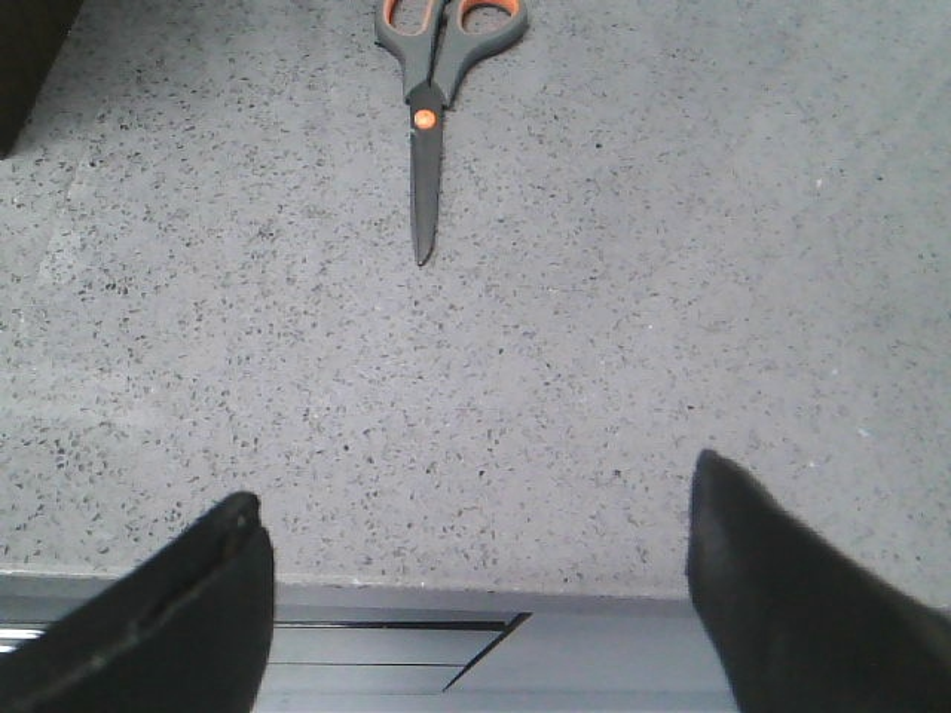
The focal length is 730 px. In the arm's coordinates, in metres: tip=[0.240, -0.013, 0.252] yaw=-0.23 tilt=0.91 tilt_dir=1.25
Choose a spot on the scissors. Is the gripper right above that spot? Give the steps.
Scissors: pixel (433, 112)
Where the gripper would land: (443, 669)
Error right in the image ≈ -0.008 m
Error up in the image ≈ 0.248 m
Image right, in the arm's axes = (cos(yaw), sin(yaw)) = (cos(-0.23), sin(-0.23)) = (0.974, -0.228)
Image up, in the arm's axes = (-sin(yaw), cos(yaw)) = (0.228, 0.974)
Move = error right · image right + error up · image up = -0.008 · (0.974, -0.228) + 0.248 · (0.228, 0.974) = (0.049, 0.243) m
Target = tip + move = (0.240, -0.013) + (0.049, 0.243) = (0.289, 0.230) m
Distance to move = √(0.049² + 0.243²) = 0.248 m
Lined up (within 0.02 m)? 0.248 ≥ 0.02, so no
